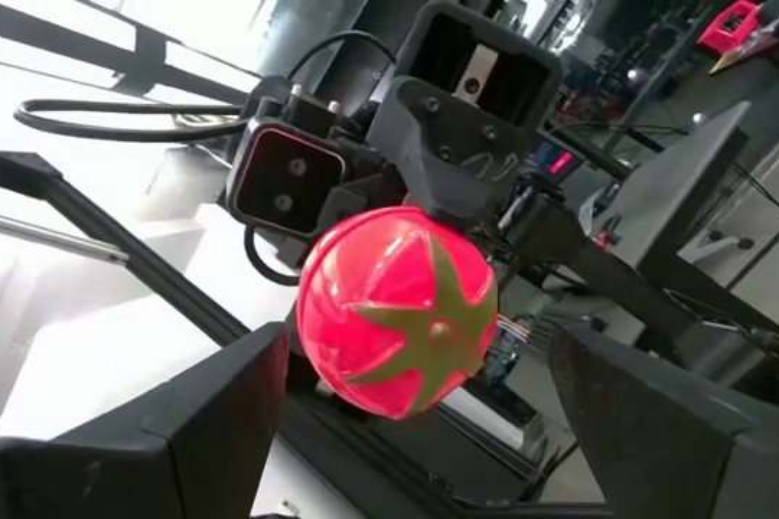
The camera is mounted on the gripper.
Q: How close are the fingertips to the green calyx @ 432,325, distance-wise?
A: Approx. 0.006 metres
